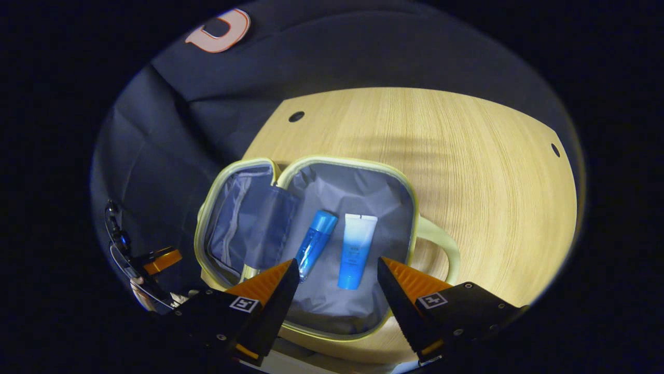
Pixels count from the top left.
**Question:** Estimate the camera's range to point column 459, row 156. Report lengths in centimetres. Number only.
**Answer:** 24.5

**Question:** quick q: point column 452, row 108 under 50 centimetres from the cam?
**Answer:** yes

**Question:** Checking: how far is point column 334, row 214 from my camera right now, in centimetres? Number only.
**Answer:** 26.6

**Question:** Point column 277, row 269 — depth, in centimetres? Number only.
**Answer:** 12.2

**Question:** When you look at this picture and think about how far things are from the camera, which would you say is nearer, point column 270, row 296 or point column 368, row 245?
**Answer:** point column 270, row 296

